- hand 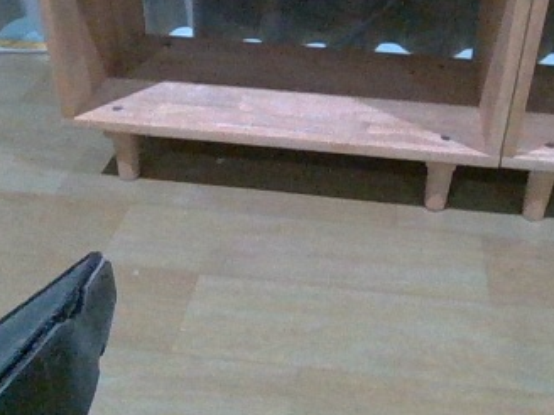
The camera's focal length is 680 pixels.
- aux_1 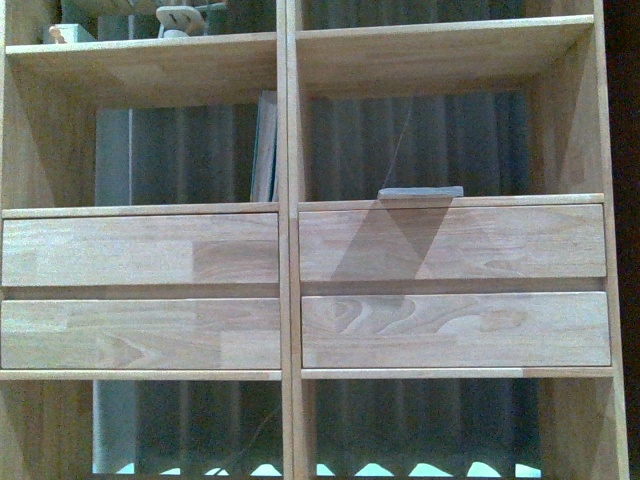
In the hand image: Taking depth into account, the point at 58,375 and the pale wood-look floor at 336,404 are 65.1 cm apart.
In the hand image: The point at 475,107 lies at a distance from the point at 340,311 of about 37.2 cm.
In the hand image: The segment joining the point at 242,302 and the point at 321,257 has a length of 12.4 cm.
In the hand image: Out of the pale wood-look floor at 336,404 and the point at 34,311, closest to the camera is the point at 34,311.
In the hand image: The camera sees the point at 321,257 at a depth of 87.5 cm.
